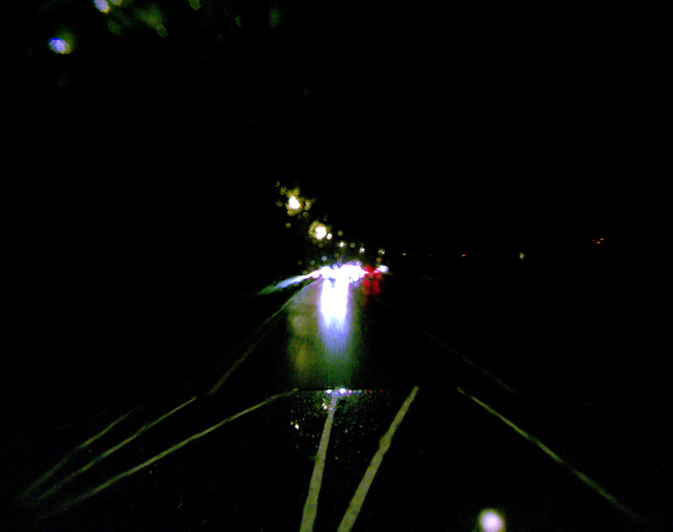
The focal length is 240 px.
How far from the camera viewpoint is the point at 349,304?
1007 cm

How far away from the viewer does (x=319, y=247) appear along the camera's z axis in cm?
4345

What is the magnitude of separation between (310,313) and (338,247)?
60.7 m

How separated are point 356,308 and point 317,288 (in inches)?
357

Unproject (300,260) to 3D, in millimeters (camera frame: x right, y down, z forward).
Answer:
(-11989, -2416, 75260)

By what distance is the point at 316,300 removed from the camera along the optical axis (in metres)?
11.5

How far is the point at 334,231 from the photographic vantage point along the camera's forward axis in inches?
1688

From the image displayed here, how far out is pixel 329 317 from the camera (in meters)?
7.62

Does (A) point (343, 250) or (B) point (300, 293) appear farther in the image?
(A) point (343, 250)

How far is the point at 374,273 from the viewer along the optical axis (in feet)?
84.7

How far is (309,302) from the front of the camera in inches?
428

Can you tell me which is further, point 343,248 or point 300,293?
point 343,248

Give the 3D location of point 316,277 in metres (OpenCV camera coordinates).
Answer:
(-2.88, 1.16, 32.19)

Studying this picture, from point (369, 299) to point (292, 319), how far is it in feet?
16.2

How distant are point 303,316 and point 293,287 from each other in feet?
31.4

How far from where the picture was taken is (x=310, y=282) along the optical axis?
22.6 m

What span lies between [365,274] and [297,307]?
16839mm

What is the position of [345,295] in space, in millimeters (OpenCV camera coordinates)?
(415, 1493, 13317)

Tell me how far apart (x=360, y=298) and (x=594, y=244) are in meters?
15.4

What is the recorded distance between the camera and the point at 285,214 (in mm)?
18677
